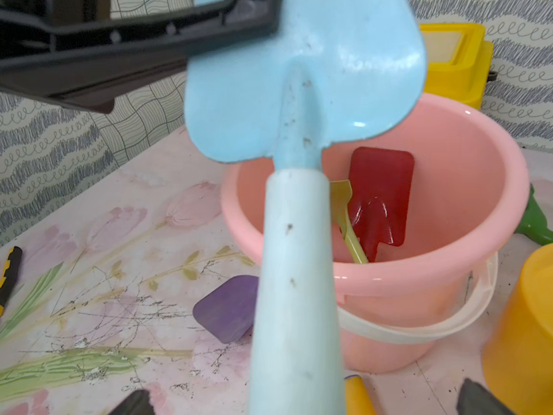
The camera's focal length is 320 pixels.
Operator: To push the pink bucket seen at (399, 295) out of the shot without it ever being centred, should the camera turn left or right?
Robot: left
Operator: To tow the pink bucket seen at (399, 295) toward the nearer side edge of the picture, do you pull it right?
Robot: yes
